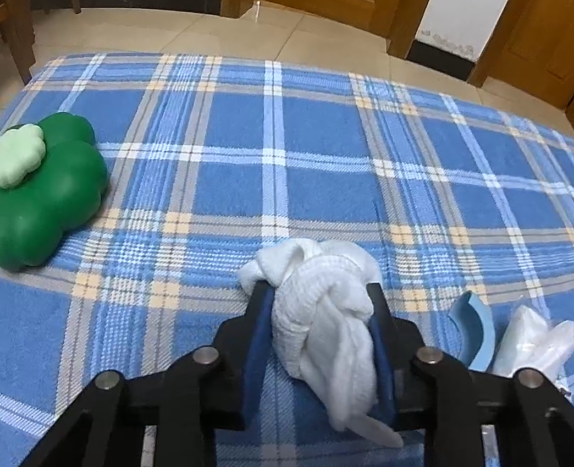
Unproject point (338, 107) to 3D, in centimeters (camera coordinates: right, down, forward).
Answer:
(3.5, -8.8, 22.2)

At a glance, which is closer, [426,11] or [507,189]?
[507,189]

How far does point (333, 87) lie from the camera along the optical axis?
23.6 cm

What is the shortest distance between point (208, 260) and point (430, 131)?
18.2 cm

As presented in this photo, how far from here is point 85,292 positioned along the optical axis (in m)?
0.13

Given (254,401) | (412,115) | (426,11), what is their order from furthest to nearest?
(426,11) → (412,115) → (254,401)

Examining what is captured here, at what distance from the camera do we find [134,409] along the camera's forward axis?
0.07 metres

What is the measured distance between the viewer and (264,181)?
17.7 centimetres

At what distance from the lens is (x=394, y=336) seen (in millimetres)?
88

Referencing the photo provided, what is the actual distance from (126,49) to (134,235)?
147.8 cm

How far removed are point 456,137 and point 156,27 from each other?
64.84 inches

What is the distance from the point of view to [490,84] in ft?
4.90

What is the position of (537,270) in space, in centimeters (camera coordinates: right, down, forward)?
(15.4, 2.7, 16.7)

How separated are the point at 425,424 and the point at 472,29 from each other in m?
1.74

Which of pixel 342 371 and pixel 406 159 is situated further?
pixel 406 159

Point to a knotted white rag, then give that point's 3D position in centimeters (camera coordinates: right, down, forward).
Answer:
(327, 320), at (1.2, 2.8, 10.4)

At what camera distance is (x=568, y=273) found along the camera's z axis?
0.550 feet

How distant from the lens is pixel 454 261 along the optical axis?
16.3cm
